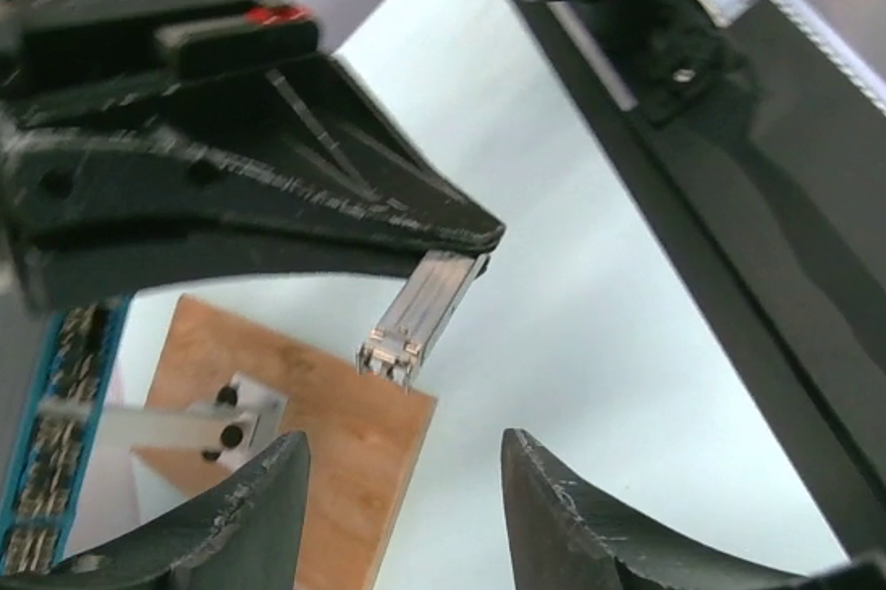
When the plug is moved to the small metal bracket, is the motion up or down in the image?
down
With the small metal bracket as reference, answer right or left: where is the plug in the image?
right
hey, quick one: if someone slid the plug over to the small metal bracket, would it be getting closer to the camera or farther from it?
farther
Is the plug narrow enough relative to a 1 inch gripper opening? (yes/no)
yes
